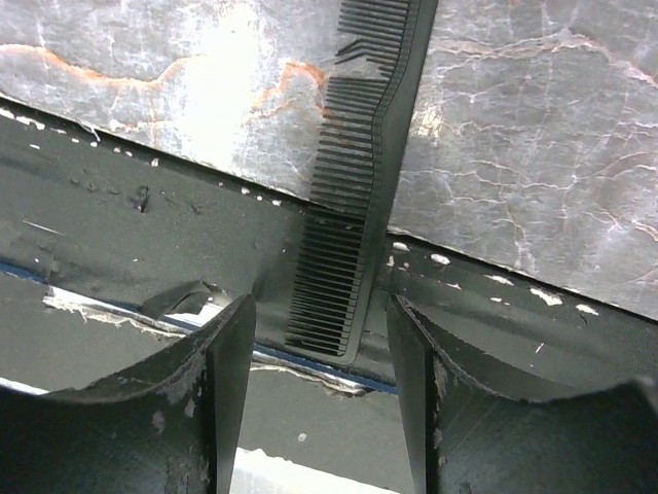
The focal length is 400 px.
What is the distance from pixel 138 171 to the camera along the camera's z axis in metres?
0.14

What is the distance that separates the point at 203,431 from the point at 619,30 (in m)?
0.16

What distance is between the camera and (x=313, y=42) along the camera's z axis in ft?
0.40

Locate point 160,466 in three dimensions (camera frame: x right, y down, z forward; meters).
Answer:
(-0.027, 0.036, 0.065)

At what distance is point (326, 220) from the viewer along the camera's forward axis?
0.14 meters

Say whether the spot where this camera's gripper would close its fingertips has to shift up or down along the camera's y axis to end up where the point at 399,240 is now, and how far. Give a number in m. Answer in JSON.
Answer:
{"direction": "up", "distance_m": 0.023}

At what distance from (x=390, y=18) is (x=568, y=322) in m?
0.12

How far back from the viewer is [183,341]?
100mm

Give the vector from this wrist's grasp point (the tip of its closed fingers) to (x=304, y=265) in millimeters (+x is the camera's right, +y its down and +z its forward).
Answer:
(-6, -14, 0)

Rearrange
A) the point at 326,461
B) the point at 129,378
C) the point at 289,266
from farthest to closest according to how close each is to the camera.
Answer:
1. the point at 326,461
2. the point at 289,266
3. the point at 129,378

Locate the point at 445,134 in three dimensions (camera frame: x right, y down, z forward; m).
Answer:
(0.038, -0.037, 0.130)

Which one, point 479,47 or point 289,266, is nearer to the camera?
point 479,47

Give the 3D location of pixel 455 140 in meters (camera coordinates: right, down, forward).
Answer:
(0.042, -0.035, 0.131)

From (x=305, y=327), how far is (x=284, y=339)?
0.41 inches

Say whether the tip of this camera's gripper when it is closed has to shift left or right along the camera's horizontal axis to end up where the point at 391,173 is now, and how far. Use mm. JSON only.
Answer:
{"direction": "right", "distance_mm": 24}

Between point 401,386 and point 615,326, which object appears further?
point 615,326

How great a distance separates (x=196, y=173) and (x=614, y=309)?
161 mm

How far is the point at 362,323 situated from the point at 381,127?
72 millimetres

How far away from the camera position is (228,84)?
12.9cm

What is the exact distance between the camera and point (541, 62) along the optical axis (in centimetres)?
12.1

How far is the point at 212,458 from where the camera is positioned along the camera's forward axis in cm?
9.3

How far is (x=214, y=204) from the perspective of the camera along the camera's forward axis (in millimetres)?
143

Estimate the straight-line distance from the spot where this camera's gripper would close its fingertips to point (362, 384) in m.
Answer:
0.04

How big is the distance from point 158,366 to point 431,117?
0.347 ft

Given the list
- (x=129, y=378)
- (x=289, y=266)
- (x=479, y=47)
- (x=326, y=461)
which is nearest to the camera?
(x=129, y=378)

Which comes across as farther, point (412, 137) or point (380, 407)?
point (380, 407)

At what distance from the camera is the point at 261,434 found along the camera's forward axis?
17.5 cm
